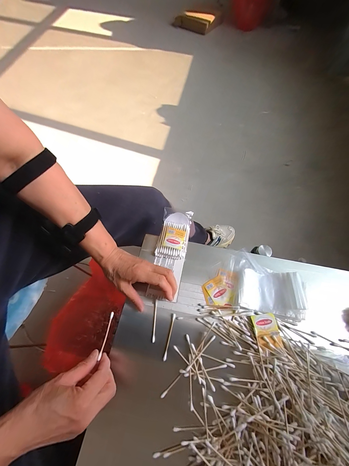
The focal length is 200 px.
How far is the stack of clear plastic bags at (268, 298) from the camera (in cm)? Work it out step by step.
Endpoints: (236, 299), (306, 299)
Physical span ≈ 13.0 cm
Span in pixels = 306 - 236 = 70 px
Distance from the camera = focal length * physical span / span in pixels = 200 * 13.0 / 70 = 37.1 cm
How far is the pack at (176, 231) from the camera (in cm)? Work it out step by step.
Endpoints: (178, 212), (169, 258)
Physical span ≈ 10.2 cm
Span in pixels = sqrt((178 - 169)^2 + (258 - 212)^2) = 47 px
Distance from the camera = focal length * physical span / span in pixels = 200 * 10.2 / 47 = 43.4 cm
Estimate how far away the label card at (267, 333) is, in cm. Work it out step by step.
Endpoints: (265, 314), (274, 348)
Physical span ≈ 6.2 cm
Span in pixels = sqrt((274 - 265)^2 + (348 - 314)^2) = 35 px
Distance from the camera = focal length * physical span / span in pixels = 200 * 6.2 / 35 = 35.4 cm
